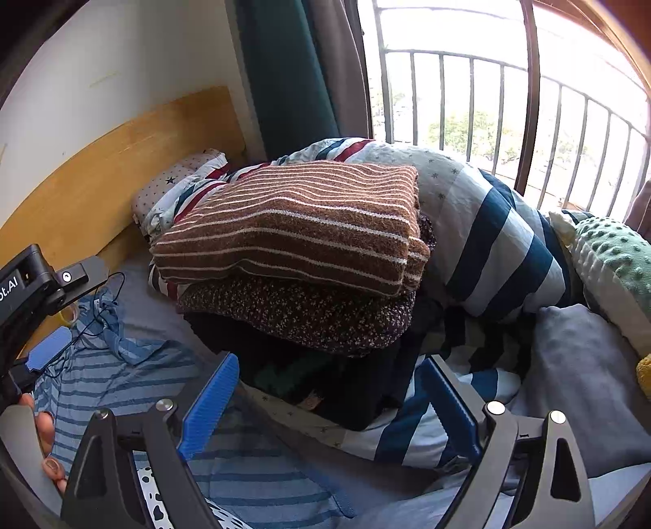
1. I need to know which of pixel (191,167) and pixel (370,342) is farther from the camera. Tell me briefly.
Pixel (191,167) lies farther out.
2. How far off is pixel (503,152) from whoever took this picture? Tell me briefly.
Its depth is about 75.1 cm.
3. Roughly how far is pixel (339,442) from pixel (311,202) in the actual scene? Tell me briefly.
Estimated: 28.1 cm.
4. Who is nearer to the camera, pixel (311,202) or pixel (339,442)? Tell me briefly.
I'd say pixel (311,202).
